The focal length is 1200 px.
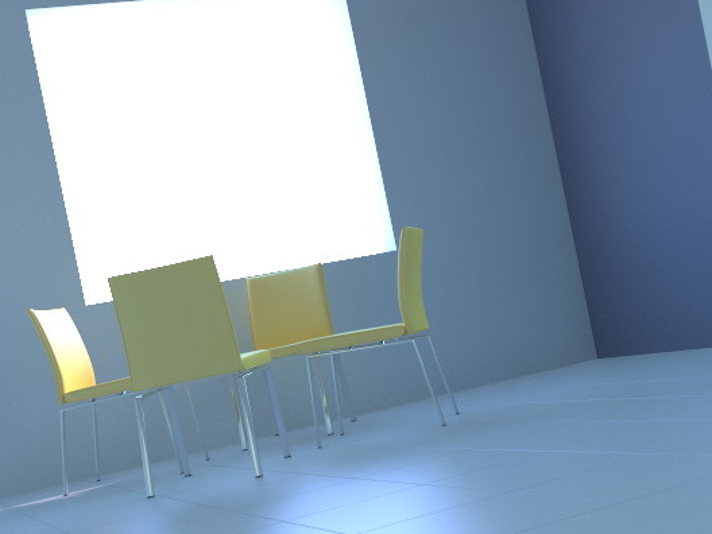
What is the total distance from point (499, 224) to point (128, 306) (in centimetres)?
259

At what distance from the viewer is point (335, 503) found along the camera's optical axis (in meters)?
2.74

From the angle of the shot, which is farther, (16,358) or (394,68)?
(394,68)

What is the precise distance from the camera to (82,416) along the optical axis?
195 inches

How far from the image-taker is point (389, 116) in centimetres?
570

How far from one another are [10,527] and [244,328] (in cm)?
184

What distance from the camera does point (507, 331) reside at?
5.80m

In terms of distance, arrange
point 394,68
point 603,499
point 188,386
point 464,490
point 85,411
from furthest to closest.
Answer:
1. point 394,68
2. point 85,411
3. point 188,386
4. point 464,490
5. point 603,499

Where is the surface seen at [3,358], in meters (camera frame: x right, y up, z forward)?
(-1.44, -0.37, 4.86)

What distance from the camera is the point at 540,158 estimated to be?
600cm

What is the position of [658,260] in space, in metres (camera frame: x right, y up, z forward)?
(1.37, 0.02, 5.44)

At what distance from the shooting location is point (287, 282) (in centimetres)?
515

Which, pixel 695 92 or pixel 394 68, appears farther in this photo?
pixel 394 68

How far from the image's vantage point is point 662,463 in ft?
7.84

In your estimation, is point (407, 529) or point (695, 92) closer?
point (407, 529)

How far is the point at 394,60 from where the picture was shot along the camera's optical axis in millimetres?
5747

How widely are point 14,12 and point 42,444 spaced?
1.80 m

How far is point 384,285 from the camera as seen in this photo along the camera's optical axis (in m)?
5.58

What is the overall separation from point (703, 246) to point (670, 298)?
34 cm

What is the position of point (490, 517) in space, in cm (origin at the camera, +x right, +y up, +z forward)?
(25, -46, 217)

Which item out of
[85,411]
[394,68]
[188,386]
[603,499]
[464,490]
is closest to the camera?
[603,499]

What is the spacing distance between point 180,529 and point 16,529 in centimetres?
94

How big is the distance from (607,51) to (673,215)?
0.83 metres
